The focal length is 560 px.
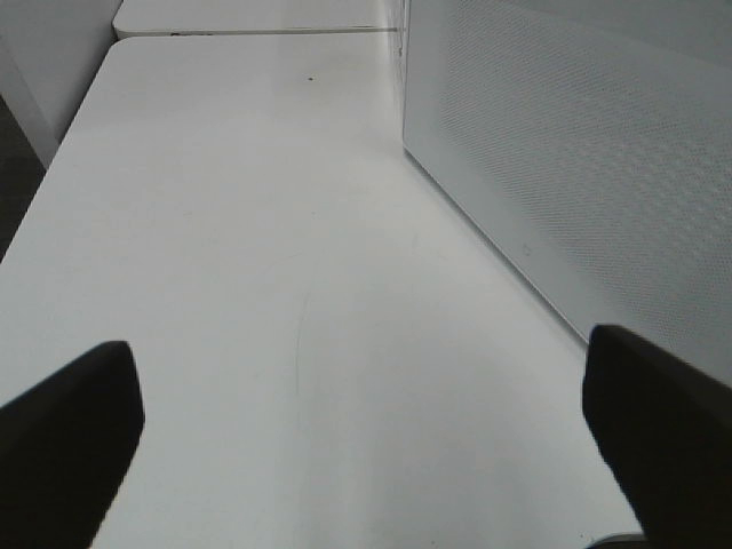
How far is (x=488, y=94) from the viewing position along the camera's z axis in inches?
15.70

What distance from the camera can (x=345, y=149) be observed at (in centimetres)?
55.8

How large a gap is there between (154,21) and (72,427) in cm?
73.7

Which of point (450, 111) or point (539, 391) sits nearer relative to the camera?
point (539, 391)

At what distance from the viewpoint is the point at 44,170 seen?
1.962 feet

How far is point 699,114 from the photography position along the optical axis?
10.31 inches

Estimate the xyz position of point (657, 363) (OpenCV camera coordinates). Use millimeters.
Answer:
(52, 20, 100)

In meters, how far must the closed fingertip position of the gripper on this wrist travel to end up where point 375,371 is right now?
0.283

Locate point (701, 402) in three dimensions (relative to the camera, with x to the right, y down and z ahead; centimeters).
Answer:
(5.2, 2.3, 8.7)

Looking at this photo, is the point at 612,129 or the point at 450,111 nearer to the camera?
the point at 612,129

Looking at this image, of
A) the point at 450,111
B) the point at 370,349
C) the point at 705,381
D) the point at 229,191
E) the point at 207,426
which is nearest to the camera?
the point at 705,381

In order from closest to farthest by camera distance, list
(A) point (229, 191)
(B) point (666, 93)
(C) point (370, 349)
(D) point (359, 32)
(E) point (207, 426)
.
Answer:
(B) point (666, 93) → (E) point (207, 426) → (C) point (370, 349) → (A) point (229, 191) → (D) point (359, 32)

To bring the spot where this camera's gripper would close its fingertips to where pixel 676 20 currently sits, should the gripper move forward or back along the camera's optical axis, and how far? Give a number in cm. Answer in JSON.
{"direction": "forward", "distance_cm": 13.5}

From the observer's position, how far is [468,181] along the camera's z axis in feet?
1.523

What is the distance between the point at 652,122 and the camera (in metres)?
0.286

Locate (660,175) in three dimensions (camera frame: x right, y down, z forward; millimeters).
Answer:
(152, -38, 292)

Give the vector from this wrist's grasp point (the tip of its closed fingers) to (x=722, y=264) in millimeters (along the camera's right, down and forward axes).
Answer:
(175, -24, 157)

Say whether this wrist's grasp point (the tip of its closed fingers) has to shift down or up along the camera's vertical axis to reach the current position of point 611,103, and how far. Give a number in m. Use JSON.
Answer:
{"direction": "up", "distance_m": 0.110}

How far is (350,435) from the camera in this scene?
1.209 feet

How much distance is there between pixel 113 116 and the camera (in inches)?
23.50

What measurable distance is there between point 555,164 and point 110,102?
480mm

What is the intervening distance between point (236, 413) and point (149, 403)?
0.060 m

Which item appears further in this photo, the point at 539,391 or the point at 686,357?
the point at 539,391

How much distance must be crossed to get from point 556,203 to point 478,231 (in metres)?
0.115

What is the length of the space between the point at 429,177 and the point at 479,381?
21.1 cm

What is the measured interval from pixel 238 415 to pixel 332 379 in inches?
2.64

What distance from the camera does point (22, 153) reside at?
0.595m
